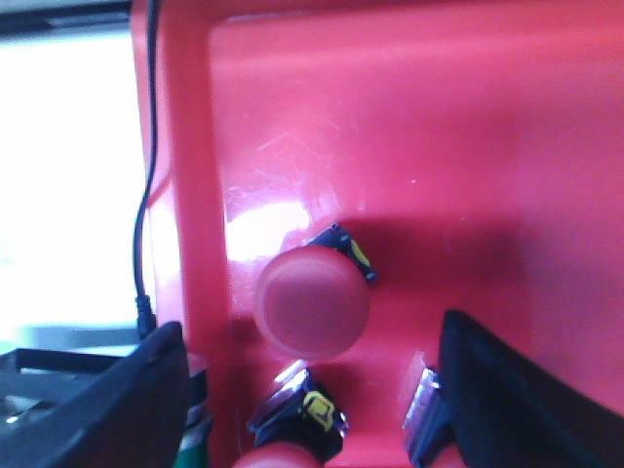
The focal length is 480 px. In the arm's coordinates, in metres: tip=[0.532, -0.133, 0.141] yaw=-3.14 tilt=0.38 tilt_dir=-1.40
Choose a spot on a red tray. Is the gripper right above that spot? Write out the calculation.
Red tray: at (449, 129)
Where the gripper would land: (327, 327)
Offset right in the picture ~ 0.054 m
Offset up in the picture ~ 0.075 m
Picture right, in the arm's axes = (cos(yaw), sin(yaw)) = (cos(-3.14), sin(-3.14)) = (-1.000, -0.002)
Picture up, in the arm's axes = (-sin(yaw), cos(yaw)) = (0.002, -1.000)
Move = offset right * picture right + offset up * picture up = 0.054 * (-1.000, -0.002) + 0.075 * (0.002, -1.000) = (-0.054, -0.075) m
Target = tip + move = (0.532, -0.133) + (-0.054, -0.075) = (0.478, -0.208) m
Distance to move = sqrt((-0.054)**2 + (-0.075)**2) = 0.092 m
Lined up (within 0.02 m)? 0.092 >= 0.02, so no
